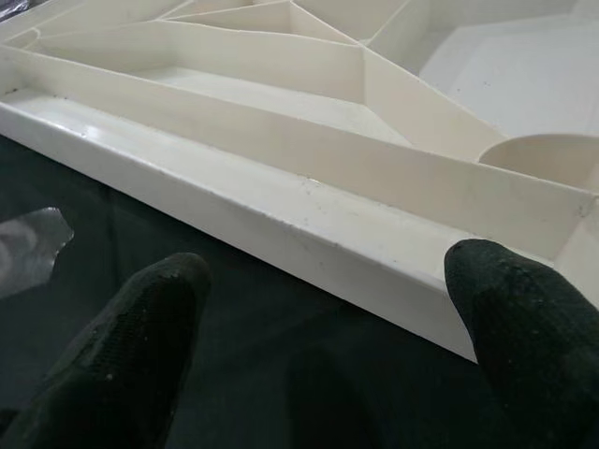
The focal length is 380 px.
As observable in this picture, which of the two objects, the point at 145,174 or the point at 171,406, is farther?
the point at 145,174

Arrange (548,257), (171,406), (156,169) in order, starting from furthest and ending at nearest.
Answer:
(156,169), (548,257), (171,406)

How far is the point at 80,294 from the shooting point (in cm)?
17.0

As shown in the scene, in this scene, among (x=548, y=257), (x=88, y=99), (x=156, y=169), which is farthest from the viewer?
(x=88, y=99)

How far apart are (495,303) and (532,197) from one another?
5.6cm

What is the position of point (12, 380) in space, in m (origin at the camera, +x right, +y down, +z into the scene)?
(-0.119, 0.064, 0.155)

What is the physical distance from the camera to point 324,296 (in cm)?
14.8

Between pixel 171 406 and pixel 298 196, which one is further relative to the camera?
pixel 298 196

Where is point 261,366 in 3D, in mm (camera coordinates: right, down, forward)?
(-15, 51, 136)

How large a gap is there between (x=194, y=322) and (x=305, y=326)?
66mm

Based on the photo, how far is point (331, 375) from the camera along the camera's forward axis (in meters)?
0.130

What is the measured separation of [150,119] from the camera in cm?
21.9

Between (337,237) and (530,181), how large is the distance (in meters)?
0.060

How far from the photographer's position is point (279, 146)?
174 millimetres

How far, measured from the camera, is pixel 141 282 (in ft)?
0.249

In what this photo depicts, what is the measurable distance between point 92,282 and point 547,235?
18.1 centimetres

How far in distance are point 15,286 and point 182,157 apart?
10.1cm

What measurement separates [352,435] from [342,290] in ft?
0.152

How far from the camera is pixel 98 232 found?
189 millimetres

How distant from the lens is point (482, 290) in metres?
0.079

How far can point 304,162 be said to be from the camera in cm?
17.0

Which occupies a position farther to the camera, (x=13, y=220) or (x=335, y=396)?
(x=13, y=220)

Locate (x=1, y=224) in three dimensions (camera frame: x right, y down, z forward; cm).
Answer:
(-16.5, 0.0, 20.7)
